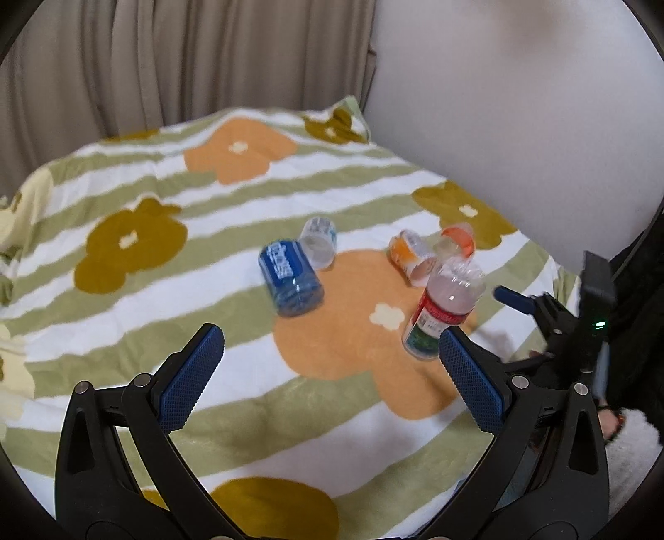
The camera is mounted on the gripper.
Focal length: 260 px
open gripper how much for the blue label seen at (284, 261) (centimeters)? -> It's about 6.3 centimetres across.
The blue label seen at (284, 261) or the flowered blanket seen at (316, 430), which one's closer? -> It looks like the flowered blanket is nearer.
